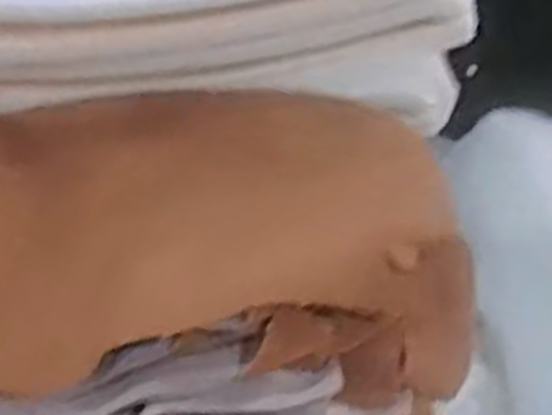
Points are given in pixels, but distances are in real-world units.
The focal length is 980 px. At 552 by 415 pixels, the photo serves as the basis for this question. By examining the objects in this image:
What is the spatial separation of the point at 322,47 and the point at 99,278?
0.882ft

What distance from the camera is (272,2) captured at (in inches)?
28.68

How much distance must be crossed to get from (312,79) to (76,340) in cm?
30.3

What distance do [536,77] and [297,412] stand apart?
1.08 metres

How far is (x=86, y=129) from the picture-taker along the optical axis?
712mm

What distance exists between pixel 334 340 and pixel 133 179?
199mm

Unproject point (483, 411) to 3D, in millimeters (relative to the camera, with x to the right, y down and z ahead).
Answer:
(204, 204, 1033)

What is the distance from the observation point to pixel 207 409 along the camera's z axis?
21.10 inches

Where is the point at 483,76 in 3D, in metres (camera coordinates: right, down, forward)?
(0.303, -0.196, 1.519)

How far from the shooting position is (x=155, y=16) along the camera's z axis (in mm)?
694

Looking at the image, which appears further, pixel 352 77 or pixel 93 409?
pixel 352 77

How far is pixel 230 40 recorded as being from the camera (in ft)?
2.41

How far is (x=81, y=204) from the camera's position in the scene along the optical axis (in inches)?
25.71

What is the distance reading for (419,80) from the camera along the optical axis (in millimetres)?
789

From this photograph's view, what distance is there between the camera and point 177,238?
2.081ft

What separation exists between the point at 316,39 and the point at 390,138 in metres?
0.12

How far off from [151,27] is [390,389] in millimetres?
310

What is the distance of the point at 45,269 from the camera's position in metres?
0.61

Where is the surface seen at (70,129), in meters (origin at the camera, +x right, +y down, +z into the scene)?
(-0.151, -0.058, 0.710)
